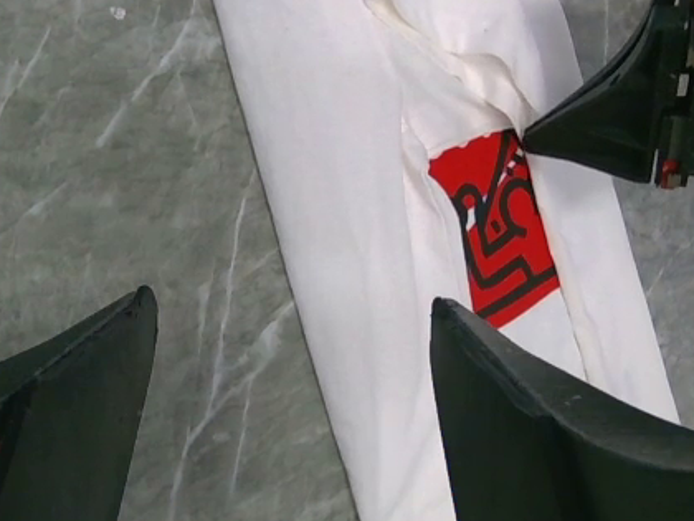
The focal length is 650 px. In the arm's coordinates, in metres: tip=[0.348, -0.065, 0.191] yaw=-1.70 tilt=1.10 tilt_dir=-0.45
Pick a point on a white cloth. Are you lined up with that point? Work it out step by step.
White cloth: at (390, 12)
Where the gripper would land, going straight down: (107, 311)
Offset right in the image ≈ 0.154 m
Offset up in the image ≈ 0.181 m
Image right, in the arm's axes = (cos(yaw), sin(yaw)) = (cos(-1.70), sin(-1.70)) = (-0.129, -0.992)
Image up, in the arm's axes = (-sin(yaw), cos(yaw)) = (0.992, -0.129)
Move = offset right × image right + offset up × image up = 0.154 × (-0.129, -0.992) + 0.181 × (0.992, -0.129) = (0.160, -0.176) m
New position = tip + move = (0.348, -0.065) + (0.160, -0.176) = (0.508, -0.241) m
Length of the move = √(0.160² + (-0.176)²) = 0.238 m
Lined up (within 0.02 m)? 0.238 ≥ 0.02, so no
